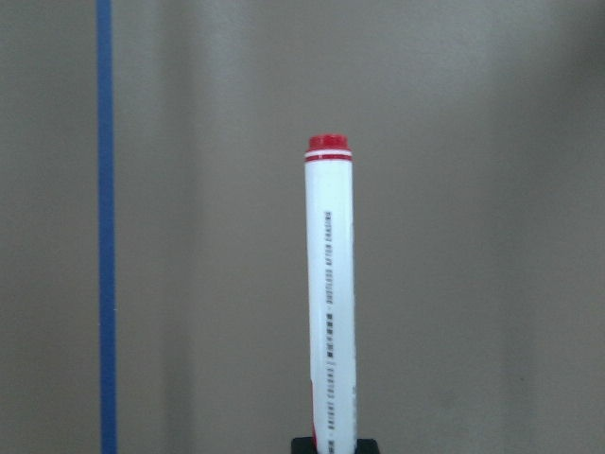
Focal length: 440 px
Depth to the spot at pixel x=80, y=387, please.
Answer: 27.7cm.
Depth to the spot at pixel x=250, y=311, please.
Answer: 28.6cm.
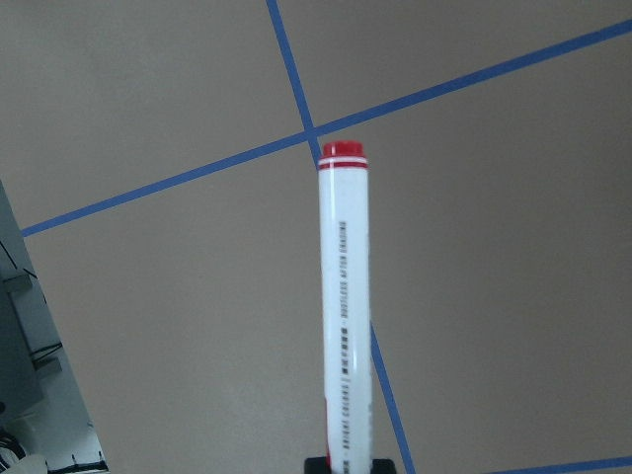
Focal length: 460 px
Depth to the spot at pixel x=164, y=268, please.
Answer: 53.7cm.
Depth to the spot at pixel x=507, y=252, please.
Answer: 44.3cm.
